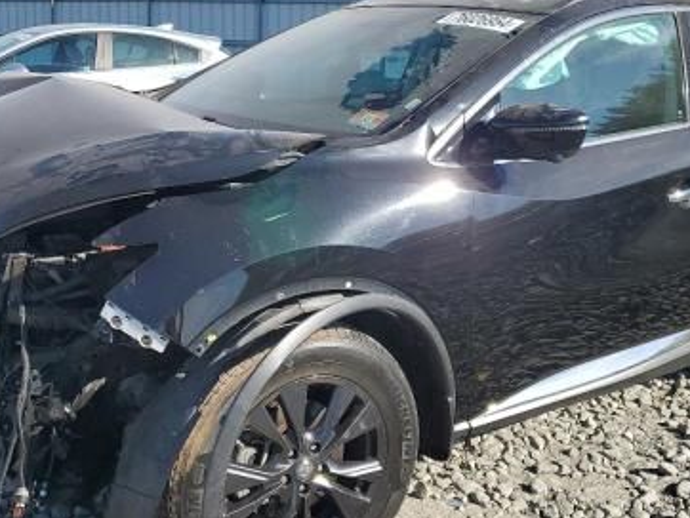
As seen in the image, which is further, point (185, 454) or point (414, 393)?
point (414, 393)

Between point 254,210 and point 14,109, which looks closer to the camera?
point 254,210

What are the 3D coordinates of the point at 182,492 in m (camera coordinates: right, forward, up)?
(-0.41, 2.51, -0.58)

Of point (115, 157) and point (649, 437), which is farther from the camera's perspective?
point (649, 437)

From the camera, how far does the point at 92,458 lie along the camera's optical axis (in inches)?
105

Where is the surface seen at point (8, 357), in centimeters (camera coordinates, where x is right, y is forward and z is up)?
(-88, 266, -26)

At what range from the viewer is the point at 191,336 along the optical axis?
2426 mm

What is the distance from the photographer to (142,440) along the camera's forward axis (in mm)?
2488

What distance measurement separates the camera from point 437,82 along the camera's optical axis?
3.15m

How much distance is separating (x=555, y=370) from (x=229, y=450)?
50.6 inches

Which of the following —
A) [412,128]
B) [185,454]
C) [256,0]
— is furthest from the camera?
[256,0]

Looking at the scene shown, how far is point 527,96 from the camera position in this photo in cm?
320

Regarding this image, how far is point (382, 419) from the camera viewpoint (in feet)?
9.35

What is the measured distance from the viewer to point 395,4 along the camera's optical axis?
12.8 feet

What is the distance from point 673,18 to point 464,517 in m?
2.03

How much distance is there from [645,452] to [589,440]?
0.71 feet

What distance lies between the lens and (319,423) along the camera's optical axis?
9.03 ft

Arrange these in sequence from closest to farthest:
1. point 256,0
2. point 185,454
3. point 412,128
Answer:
point 185,454 < point 412,128 < point 256,0

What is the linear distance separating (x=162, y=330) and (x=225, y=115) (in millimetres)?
1264

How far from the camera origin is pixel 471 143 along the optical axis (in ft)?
9.85

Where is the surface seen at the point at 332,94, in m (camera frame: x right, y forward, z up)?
(-0.04, 3.39, 0.57)

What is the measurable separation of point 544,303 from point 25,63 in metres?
7.77

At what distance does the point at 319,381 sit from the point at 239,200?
54 centimetres
